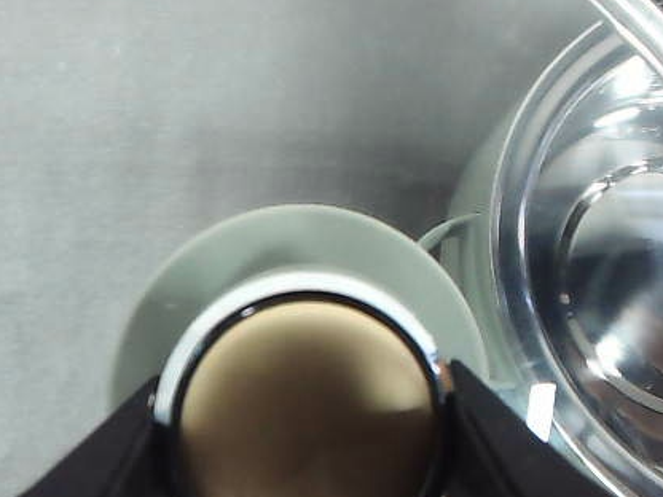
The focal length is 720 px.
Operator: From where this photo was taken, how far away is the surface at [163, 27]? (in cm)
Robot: About 47.2 cm.
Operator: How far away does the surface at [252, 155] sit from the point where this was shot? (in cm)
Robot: Somewhere near 45.2 cm.
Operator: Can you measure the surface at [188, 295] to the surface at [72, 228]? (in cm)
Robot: The distance is about 34.6 cm.
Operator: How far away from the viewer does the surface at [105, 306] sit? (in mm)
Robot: Maybe 435 mm.
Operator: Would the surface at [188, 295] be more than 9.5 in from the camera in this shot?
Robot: no
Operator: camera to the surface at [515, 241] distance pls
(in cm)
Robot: Its depth is about 29.9 cm.
